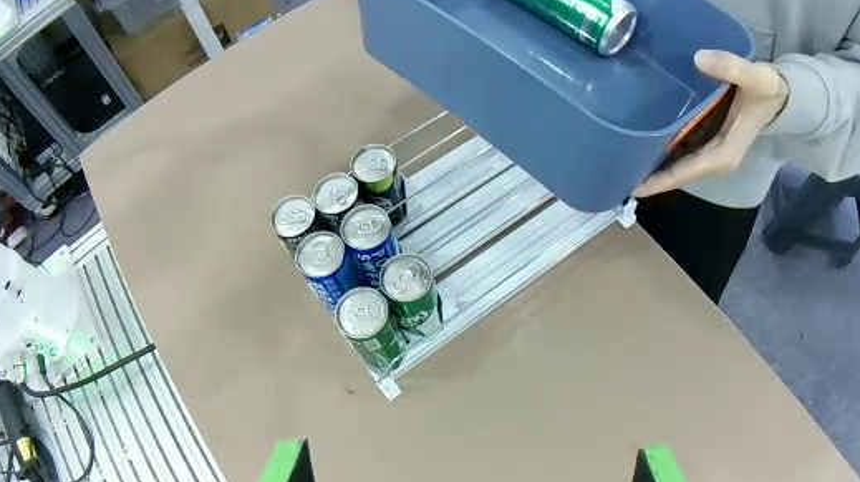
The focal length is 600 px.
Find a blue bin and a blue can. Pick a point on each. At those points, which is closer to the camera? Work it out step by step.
Blue bin: at (587, 120), depth ~ 36.9 cm
Blue can: at (367, 231), depth ~ 59.5 cm
Compare the depths: 36.9 < 59.5
Answer: blue bin
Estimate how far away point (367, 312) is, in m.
0.560
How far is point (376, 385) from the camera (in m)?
0.676
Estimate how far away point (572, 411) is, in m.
0.651
